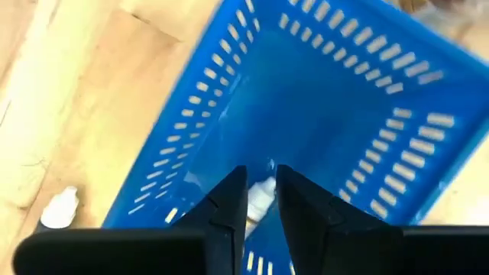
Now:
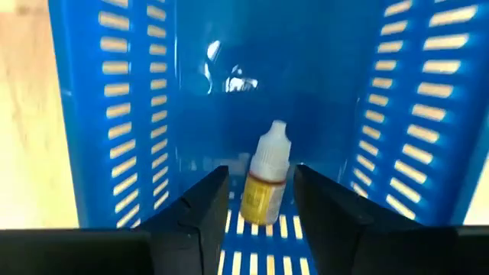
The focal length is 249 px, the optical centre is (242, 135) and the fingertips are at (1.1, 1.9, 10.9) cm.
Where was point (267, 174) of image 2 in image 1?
[251, 214]
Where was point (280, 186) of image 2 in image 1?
[256, 224]
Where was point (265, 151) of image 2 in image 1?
[256, 196]
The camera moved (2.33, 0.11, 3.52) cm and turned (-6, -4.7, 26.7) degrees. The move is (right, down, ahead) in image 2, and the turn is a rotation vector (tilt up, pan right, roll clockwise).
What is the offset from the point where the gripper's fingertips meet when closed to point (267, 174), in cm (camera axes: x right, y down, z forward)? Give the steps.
Same point in image 1: (251, 214)
Lens distortion: small
With the camera's turn undone = (251, 214) rotated by (6, 4.7, -26.7) degrees = (299, 171)
Disparity in x = 299 - 267 = 32 px
Pixels from centre = 299 - 242 = 57 px
Depth = (focal length * move right - pixels from centre * move ahead) / disparity = (249 * 2.33 - 57 * 3.52) / 32 = (580.17 - 200.64) / 32 = 379.53 / 32 = 11.9 cm
Right of the camera = (x - centre x) * depth / focal length = (267 - 242) * 11.9 / 249 = 1.2 cm
Down from the camera = (y - centre y) * depth / focal length = (174 - 135) * 11.9 / 249 = 1.9 cm
From the fingertips = (right, down, depth) - fingertips = (1.2, 1.9, 11.9) - (1.1, 1.9, 10.9) = (0.1, 0.0, 1.0) cm
Between the fingers? maybe
